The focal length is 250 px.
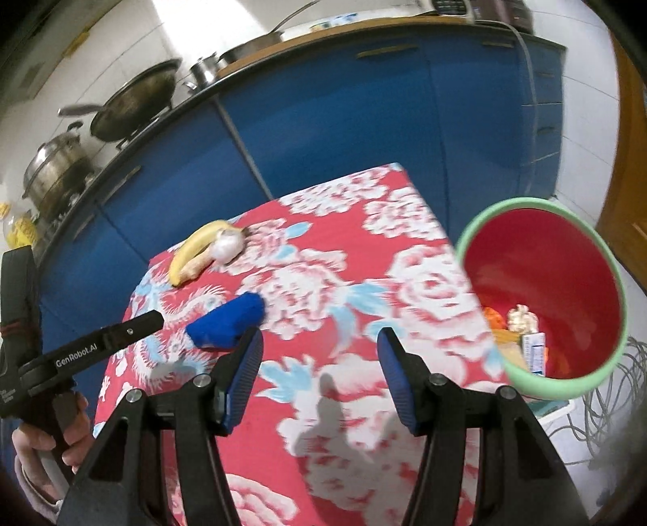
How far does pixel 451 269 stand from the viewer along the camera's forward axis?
21.4 centimetres

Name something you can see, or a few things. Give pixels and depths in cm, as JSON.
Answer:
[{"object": "crumpled blue cloth", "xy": [229, 324], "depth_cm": 22.4}, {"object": "red flowered tablecloth", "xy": [344, 283], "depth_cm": 25.0}, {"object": "counter", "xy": [197, 99], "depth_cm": 34.4}, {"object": "banana", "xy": [194, 247], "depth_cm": 38.0}]

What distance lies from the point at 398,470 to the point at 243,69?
1.858ft

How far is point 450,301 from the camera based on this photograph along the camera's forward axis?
0.194 meters

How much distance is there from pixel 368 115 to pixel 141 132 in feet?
1.614

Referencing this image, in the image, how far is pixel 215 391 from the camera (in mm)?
71

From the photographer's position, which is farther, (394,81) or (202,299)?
(394,81)

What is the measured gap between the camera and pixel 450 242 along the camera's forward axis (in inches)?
31.15

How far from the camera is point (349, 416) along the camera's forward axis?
6.38 inches

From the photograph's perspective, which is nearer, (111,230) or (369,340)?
(369,340)

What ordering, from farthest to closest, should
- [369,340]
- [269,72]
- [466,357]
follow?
1. [269,72]
2. [369,340]
3. [466,357]

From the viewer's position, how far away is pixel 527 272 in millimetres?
299

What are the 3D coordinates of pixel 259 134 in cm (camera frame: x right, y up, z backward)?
(-12.8, 27.2, -44.3)

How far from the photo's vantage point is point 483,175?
0.632m

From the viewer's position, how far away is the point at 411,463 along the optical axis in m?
0.122

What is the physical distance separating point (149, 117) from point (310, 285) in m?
0.726

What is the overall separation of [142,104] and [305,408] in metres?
0.772

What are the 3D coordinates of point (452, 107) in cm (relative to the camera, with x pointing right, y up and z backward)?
(33.3, 41.0, -46.9)
